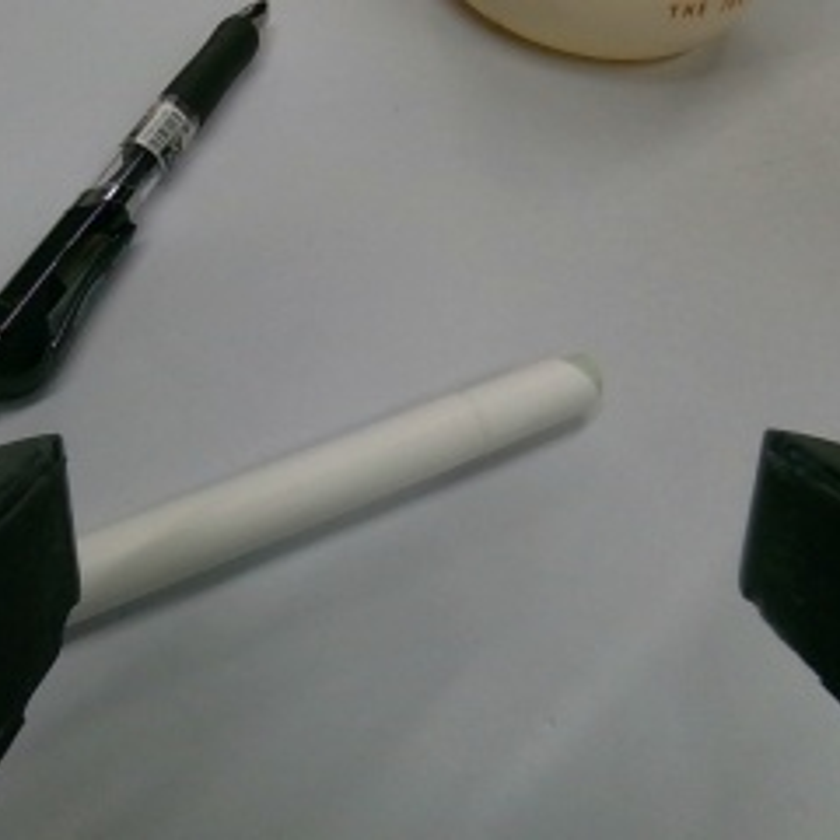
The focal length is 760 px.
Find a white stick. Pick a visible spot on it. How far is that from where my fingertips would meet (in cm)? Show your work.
Where the fingertips would meet: at (394, 470), depth ≈ 11.4 cm
White stick: at (295, 495), depth ≈ 13.1 cm
Forward = object depth − fingertip depth = 13.1 − 11.4 = 1.7 cm
Right of the fingertips ≈ -1.5 cm
Down from the fingertips ≈ 0.5 cm
Total distance = √(forward² + right² + down²) = √(1.7² + (-1.5)² + 0.5²) = 2.3 cm
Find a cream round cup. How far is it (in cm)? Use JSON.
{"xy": [652, 33], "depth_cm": 20.6}
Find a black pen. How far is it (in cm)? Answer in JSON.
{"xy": [5, 355], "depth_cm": 13.8}
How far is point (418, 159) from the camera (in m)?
0.19
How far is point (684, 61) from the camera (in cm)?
22.9
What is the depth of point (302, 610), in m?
0.13
